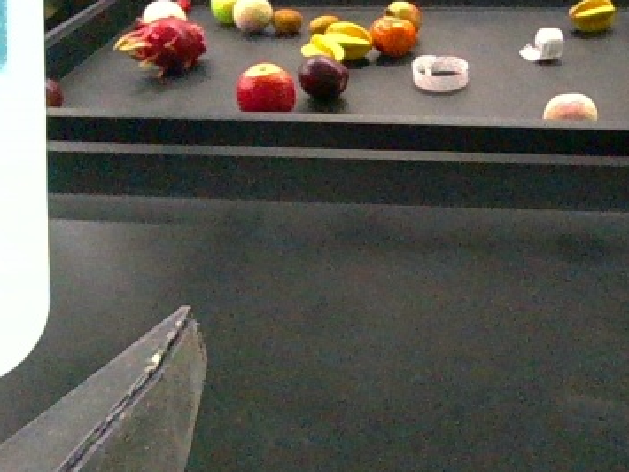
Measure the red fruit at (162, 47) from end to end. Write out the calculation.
True size ≈ 13.5 cm
Edges: (132, 54), (204, 38)
Size in the image = √((204 - 132)² + (54 - 38)²) = 74 px
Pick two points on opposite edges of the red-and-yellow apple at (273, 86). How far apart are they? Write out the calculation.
True size ≈ 9.0 cm
Edges: (236, 86), (295, 86)
Size in the image = 295 - 236 = 59 px
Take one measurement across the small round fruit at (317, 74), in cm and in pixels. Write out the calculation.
True size ≈ 8.3 cm
Edges: (300, 66), (344, 88)
Size in the image = √((344 - 300)² + (88 - 66)²) = 49 px
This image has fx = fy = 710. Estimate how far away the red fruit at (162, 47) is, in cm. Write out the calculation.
Distance from the camera = focal length × true size / size in the image = 710 × 13.5 / 74 = 129.5 cm
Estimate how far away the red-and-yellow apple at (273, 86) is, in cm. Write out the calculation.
Distance from the camera = focal length × true size / size in the image = 710 × 9.0 / 59 = 108.3 cm
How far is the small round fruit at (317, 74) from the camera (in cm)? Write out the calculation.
Distance from the camera = focal length × true size / size in the image = 710 × 8.3 / 49 = 120.3 cm
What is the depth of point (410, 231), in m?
0.87
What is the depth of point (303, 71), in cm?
117.7
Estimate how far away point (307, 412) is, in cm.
63.7
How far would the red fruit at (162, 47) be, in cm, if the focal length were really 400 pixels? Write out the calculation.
Distance from the camera = focal length × true size / size in the image = 400 × 13.5 / 74 = 73.0 cm
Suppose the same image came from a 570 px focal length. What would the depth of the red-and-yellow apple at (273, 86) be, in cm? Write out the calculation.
Distance from the camera = focal length × true size / size in the image = 570 × 9.0 / 59 = 86.9 cm
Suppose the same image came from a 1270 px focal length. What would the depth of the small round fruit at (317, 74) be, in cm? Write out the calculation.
Distance from the camera = focal length × true size / size in the image = 1270 × 8.3 / 49 = 215.1 cm
